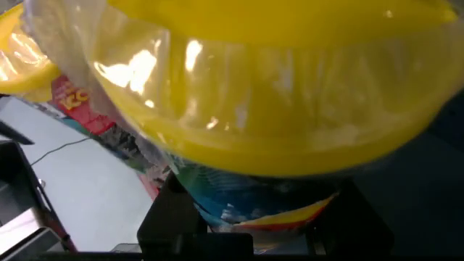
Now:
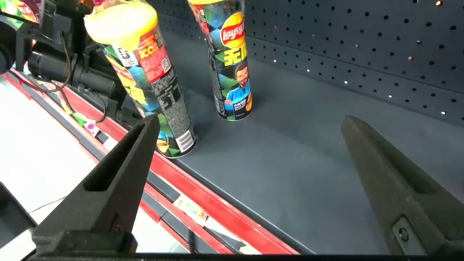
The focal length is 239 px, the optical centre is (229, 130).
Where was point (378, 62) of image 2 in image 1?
out of view
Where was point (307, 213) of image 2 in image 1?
out of view
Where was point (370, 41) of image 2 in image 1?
out of view
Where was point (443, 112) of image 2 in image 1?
out of view
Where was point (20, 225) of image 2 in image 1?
[26, 201]
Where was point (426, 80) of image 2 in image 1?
out of view
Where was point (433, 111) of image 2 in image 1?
out of view
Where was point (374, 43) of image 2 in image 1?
out of view
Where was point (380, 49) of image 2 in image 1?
out of view
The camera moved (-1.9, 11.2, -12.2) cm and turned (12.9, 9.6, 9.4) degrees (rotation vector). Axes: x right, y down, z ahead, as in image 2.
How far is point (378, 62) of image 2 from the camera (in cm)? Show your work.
Same point in image 1: out of view, so can't triangulate
Estimated depth ~ 37.0 cm
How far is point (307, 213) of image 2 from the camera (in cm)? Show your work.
Same point in image 1: out of view, so can't triangulate
Estimated depth ~ 29.0 cm
